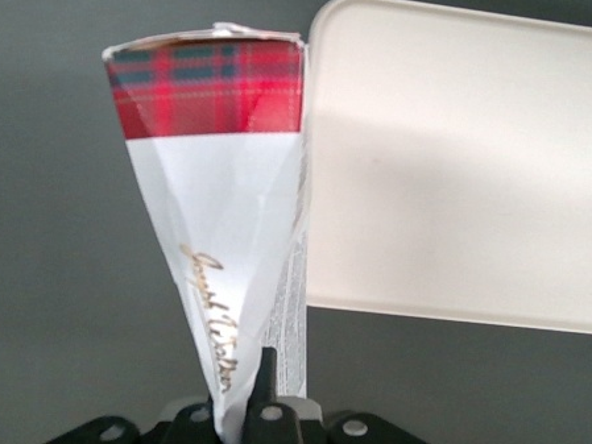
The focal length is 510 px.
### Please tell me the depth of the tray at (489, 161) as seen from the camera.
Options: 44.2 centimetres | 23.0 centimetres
44.2 centimetres

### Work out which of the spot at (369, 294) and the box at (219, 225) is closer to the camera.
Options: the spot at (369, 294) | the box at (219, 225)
the box at (219, 225)

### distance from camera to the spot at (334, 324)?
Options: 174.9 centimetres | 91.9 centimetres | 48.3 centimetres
48.3 centimetres

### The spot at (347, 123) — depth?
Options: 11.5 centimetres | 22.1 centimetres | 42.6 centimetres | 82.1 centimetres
42.6 centimetres

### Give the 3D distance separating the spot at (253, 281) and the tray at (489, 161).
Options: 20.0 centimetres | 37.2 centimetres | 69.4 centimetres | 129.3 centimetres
37.2 centimetres

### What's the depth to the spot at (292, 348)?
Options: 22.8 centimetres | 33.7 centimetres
22.8 centimetres

